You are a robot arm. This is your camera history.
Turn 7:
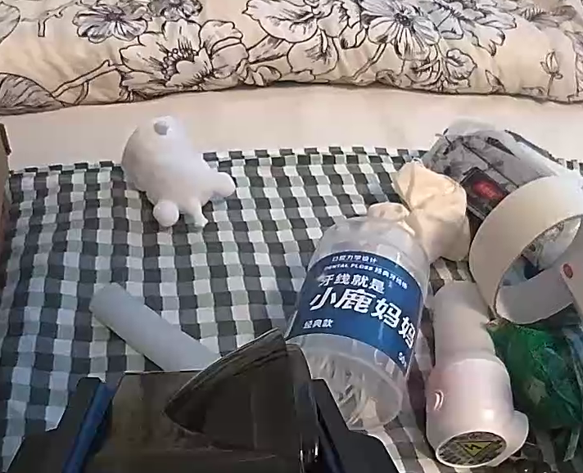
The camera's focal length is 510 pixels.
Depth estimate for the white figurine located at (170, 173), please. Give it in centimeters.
30.3 cm
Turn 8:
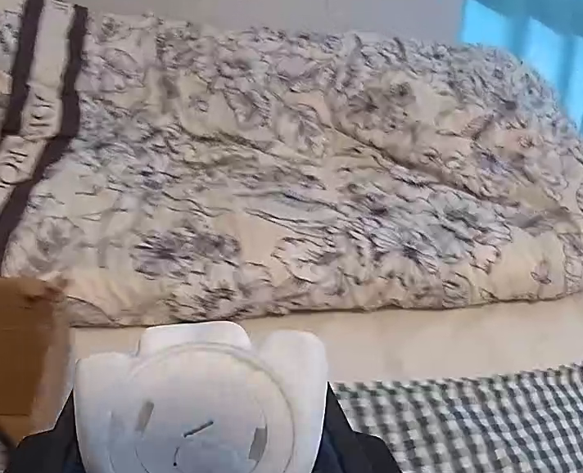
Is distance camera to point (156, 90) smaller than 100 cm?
Yes
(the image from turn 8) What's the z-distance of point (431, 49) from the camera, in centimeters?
91.3 cm
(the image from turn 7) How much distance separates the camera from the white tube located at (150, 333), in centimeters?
24.6 cm
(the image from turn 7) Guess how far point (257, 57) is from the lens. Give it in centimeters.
42.7 cm
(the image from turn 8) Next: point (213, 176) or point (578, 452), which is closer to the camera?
Point (578, 452)
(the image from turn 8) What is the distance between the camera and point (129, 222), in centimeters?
56.8 cm
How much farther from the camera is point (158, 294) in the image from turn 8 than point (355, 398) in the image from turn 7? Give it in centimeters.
29.5 cm
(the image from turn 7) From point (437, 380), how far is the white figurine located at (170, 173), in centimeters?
19.4 cm
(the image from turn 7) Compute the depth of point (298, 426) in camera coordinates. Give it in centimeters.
9.8 cm
